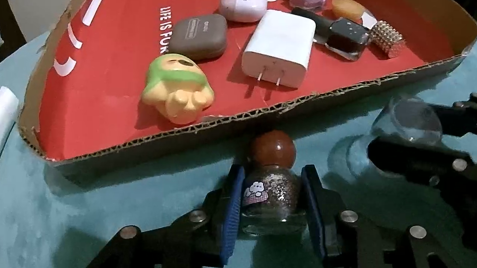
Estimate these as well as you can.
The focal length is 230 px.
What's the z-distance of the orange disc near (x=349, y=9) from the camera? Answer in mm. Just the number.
221
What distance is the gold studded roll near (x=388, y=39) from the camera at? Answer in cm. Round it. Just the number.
19
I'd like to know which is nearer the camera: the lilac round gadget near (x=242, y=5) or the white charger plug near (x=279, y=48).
white charger plug
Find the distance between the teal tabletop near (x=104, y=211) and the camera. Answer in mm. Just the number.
104
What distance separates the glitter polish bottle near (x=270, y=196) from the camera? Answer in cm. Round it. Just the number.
10
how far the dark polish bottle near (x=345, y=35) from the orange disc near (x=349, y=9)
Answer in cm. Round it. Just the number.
6
